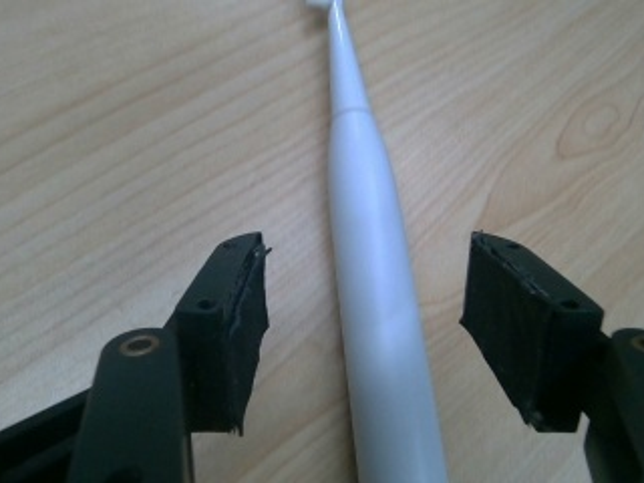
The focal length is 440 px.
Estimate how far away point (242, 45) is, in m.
0.183
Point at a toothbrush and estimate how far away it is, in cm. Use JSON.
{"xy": [393, 403], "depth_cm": 12.5}
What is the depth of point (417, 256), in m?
0.162
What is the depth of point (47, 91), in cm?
16.4
